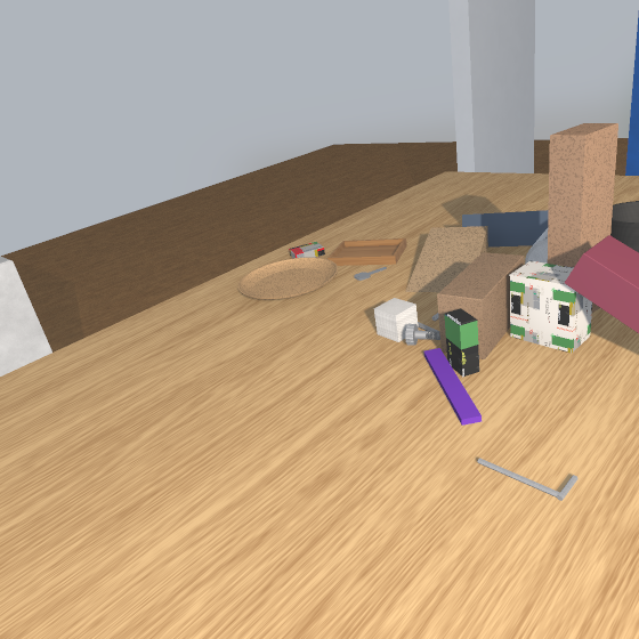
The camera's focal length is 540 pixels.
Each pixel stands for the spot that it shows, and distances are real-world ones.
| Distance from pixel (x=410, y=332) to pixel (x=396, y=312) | 31 mm |
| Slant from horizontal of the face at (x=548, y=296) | 90 degrees |
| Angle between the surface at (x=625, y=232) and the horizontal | 83 degrees |
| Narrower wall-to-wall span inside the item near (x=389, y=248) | 72 mm |
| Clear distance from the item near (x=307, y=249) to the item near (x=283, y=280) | 17 mm |
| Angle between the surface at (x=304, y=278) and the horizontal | 0 degrees |
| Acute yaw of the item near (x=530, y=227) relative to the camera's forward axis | 65 degrees |
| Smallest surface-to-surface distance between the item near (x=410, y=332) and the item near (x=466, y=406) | 12 mm |
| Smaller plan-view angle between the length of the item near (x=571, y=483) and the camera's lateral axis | 45 degrees |
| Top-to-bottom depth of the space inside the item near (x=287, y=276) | 11 mm |
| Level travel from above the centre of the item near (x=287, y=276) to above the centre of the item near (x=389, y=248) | 148 mm |
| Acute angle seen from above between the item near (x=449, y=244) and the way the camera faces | 28 degrees |
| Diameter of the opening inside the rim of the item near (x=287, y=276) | 151 mm |
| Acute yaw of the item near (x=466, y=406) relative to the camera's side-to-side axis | 85 degrees |
